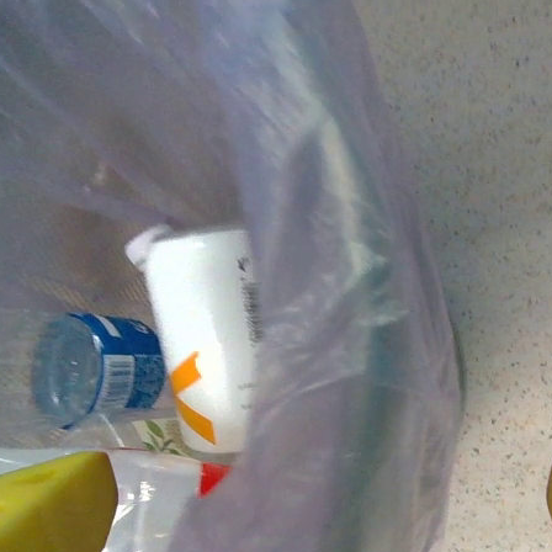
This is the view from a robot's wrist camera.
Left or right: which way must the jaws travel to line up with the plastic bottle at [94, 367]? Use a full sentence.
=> To grasp the plastic bottle at [94, 367], the jaws have to slide left.
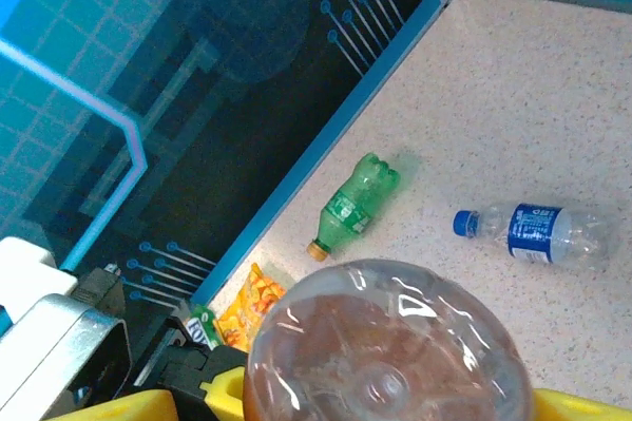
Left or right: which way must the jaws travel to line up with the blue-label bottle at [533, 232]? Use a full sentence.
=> To grasp the blue-label bottle at [533, 232], the jaws have to slide right.
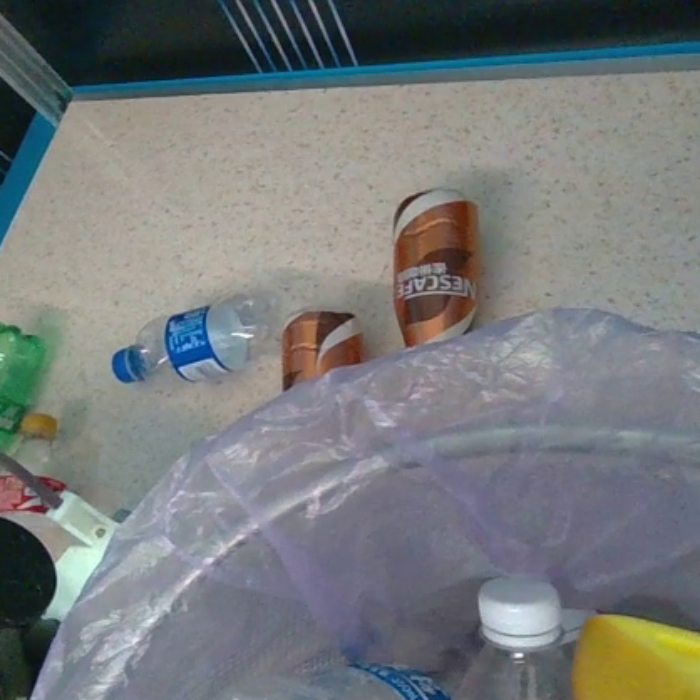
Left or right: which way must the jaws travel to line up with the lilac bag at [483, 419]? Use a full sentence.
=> To grasp the lilac bag at [483, 419], the jaws have to slide right.
